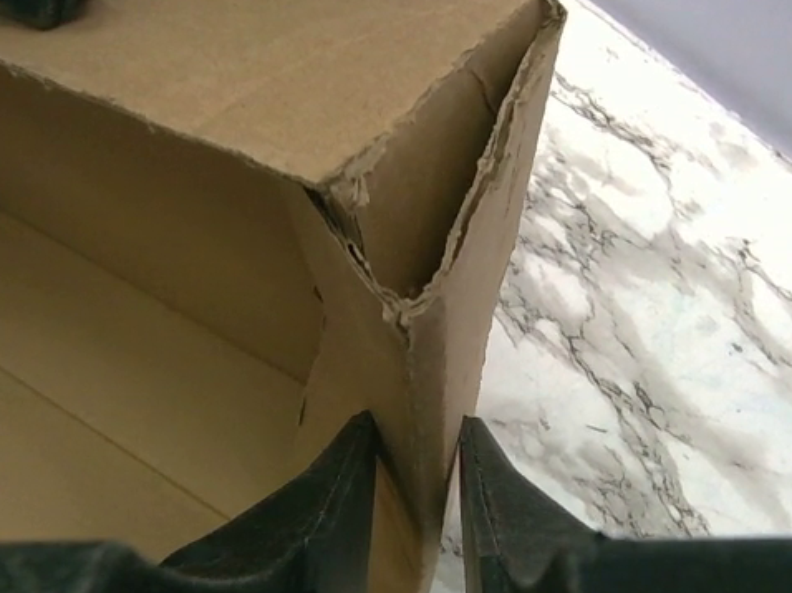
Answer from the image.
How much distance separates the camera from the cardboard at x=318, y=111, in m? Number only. 0.077
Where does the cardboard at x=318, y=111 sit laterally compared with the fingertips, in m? left by 0.010
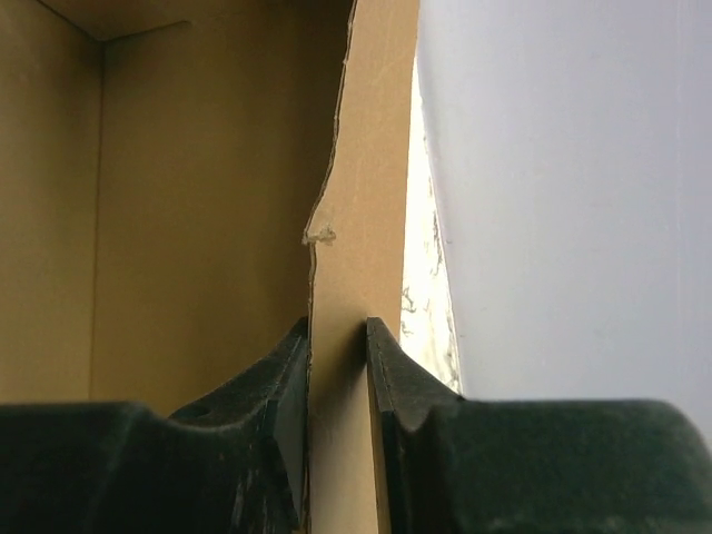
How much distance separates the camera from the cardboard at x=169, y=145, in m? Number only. 0.220
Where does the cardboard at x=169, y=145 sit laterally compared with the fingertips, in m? left by 0.090
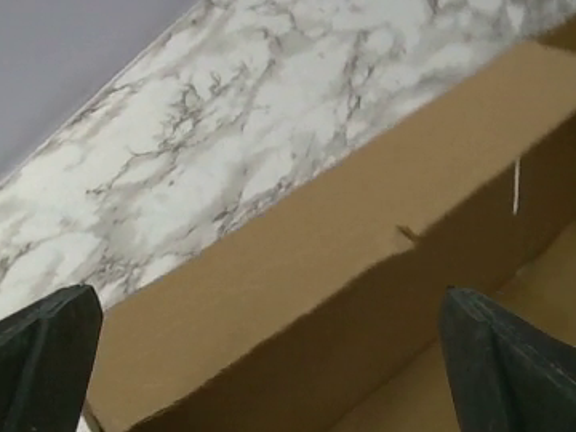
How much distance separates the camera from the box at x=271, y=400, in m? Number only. 0.331
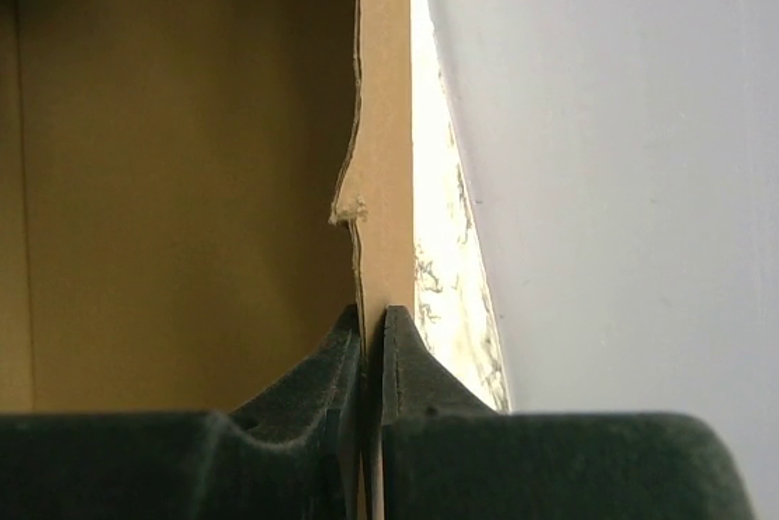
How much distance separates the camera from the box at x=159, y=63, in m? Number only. 0.214
